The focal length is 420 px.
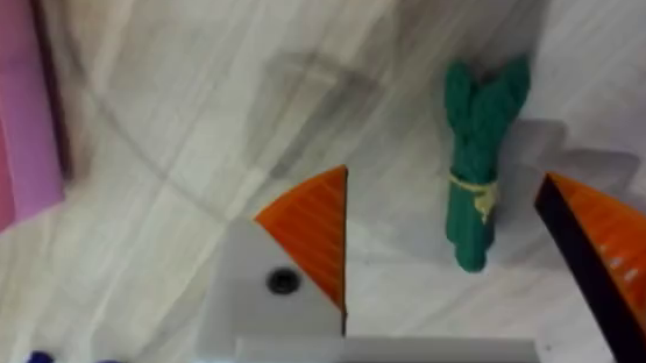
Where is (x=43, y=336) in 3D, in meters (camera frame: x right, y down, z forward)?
(-0.214, 0.119, 0.328)

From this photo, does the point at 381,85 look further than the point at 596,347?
No

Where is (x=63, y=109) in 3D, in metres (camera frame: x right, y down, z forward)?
(-0.140, -0.039, 0.234)

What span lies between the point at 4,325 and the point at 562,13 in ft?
1.37

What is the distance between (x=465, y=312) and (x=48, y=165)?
250 millimetres

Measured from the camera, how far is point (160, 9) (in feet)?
0.66

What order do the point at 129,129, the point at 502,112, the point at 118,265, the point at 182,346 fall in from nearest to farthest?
the point at 502,112, the point at 129,129, the point at 118,265, the point at 182,346

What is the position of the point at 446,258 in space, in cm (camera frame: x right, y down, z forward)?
(7.0, 4.4, 23.6)

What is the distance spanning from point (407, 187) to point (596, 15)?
11.0cm

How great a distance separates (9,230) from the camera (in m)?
0.28

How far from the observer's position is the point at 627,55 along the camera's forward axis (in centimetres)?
17.6

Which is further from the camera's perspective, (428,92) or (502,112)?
(428,92)

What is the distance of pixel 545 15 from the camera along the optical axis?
6.88 inches

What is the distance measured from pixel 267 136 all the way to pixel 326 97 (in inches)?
1.50

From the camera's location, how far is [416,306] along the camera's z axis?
0.26 meters

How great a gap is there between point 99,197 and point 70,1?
4.26 inches

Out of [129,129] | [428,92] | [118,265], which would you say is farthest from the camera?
[118,265]

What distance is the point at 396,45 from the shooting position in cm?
19.0

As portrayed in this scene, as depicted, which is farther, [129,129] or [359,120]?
[129,129]

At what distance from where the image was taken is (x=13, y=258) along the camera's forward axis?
0.966 feet

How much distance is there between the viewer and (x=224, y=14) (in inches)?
7.76

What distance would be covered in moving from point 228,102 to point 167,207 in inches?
3.13

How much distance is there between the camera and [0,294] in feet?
1.03
